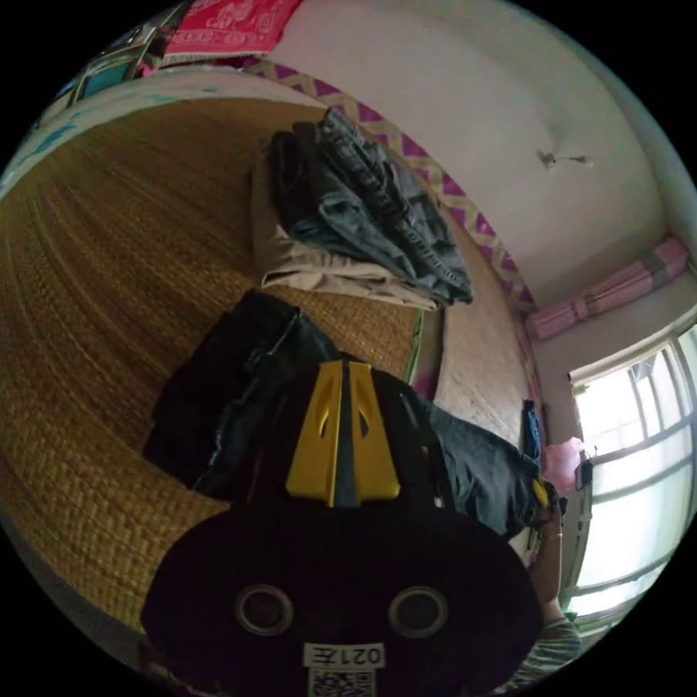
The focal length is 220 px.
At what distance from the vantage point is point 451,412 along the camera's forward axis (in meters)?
0.475

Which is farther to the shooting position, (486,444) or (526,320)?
(526,320)

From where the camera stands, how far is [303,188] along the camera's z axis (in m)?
0.251

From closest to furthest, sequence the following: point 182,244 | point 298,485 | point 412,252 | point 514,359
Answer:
point 298,485 < point 182,244 < point 412,252 < point 514,359

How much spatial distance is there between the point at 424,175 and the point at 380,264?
179.5 cm

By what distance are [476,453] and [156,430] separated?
2.149ft

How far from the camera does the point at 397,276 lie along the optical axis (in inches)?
16.18

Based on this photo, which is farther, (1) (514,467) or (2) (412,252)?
(1) (514,467)

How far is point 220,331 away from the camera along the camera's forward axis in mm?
220

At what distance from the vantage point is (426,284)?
1.430 ft

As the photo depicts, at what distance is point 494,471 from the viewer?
0.526 m

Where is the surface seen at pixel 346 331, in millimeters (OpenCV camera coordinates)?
(-2, -27, 344)

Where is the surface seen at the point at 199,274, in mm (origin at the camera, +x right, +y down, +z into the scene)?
(-189, -97, 235)

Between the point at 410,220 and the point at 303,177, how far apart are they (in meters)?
0.164

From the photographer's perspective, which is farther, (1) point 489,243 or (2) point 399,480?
(1) point 489,243

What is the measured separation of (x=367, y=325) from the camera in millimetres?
377

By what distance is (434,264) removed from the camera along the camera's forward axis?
15.34 inches

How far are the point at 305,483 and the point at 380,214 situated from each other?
334 mm

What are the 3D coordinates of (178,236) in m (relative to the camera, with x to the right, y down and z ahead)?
(-0.235, -0.160, 0.228)

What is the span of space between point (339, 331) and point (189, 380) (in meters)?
0.216

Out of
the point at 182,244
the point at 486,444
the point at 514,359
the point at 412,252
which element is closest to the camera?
the point at 182,244

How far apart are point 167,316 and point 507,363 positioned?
131.2 cm

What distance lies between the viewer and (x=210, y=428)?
0.177 metres
